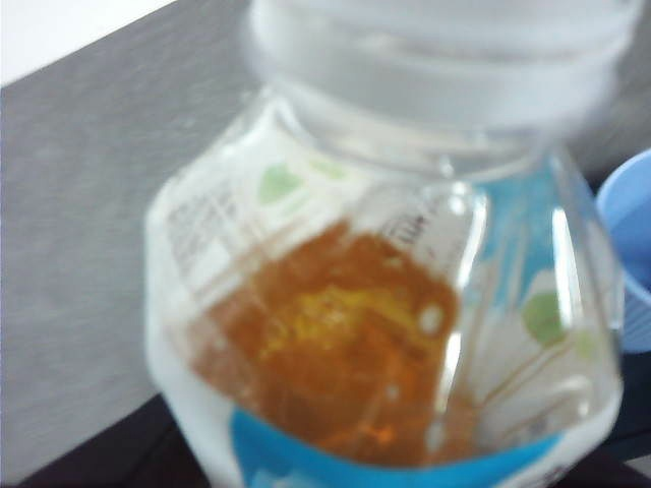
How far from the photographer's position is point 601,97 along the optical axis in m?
0.35

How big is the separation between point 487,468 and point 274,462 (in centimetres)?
4.9

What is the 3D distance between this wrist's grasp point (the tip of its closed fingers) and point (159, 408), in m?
0.05

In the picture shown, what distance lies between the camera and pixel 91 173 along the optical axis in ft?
1.58

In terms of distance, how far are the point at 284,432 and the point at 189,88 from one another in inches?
16.91

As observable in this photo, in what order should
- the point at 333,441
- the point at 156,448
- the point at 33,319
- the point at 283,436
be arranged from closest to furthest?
1. the point at 156,448
2. the point at 283,436
3. the point at 333,441
4. the point at 33,319

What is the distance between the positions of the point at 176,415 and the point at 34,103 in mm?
630

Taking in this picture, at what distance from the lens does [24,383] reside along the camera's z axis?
390 mm

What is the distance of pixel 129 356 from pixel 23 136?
0.34 m

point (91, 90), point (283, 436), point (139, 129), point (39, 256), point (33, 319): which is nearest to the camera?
point (283, 436)

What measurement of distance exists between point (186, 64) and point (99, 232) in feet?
0.69

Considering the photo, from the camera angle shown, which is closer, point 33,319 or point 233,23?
point 33,319

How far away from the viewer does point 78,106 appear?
0.54 metres

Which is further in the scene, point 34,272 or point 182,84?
point 182,84

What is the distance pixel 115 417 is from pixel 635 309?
1.153 feet

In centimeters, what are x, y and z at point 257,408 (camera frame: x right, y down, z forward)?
(-3.2, 6.9, 19.5)

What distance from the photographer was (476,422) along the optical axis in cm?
8.4

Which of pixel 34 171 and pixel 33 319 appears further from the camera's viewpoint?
pixel 34 171

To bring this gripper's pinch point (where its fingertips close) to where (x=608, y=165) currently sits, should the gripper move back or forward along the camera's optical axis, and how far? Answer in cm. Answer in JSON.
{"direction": "forward", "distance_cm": 20.3}

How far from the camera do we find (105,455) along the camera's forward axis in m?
0.07

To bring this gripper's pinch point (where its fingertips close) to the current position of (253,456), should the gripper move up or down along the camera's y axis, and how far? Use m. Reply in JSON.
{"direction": "down", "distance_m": 0.019}

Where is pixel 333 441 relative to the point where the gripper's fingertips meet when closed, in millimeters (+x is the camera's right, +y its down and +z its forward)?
(-1, 38, 36)

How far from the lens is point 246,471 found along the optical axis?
0.336 feet

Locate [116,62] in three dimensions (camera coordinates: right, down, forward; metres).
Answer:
(-0.260, -0.219, 0.556)

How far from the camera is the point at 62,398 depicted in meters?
0.37

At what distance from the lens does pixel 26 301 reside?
1.411ft

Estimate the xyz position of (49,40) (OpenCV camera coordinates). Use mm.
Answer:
(-337, -243, 548)
